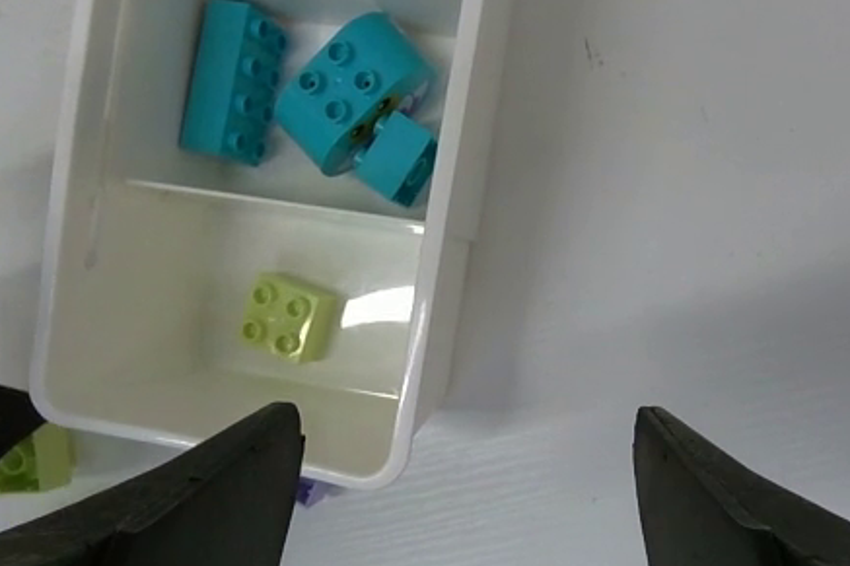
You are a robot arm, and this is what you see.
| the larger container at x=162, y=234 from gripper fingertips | 223mm |
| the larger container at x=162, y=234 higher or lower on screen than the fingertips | higher |
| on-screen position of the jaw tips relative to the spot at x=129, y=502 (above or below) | above |
